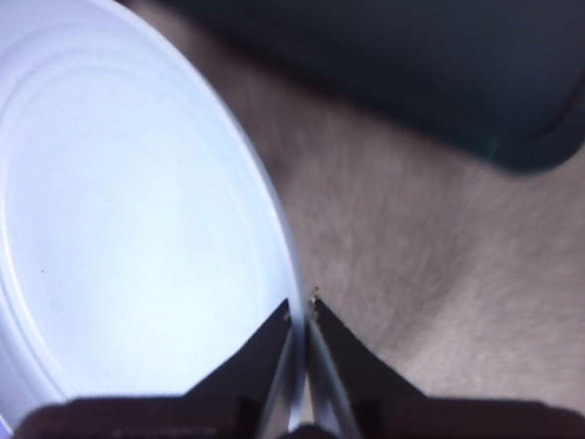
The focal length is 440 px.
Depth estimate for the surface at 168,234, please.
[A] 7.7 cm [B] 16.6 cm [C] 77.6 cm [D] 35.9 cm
B
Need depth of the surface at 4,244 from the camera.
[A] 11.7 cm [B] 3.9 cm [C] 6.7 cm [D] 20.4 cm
D
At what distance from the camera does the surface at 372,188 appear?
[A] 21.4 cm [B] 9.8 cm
A
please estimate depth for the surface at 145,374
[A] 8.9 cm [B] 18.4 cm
B
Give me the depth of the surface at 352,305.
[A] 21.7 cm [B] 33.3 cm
A
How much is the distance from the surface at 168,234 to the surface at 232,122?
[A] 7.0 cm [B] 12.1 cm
A
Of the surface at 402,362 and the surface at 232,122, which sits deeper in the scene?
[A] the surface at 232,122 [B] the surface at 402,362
B
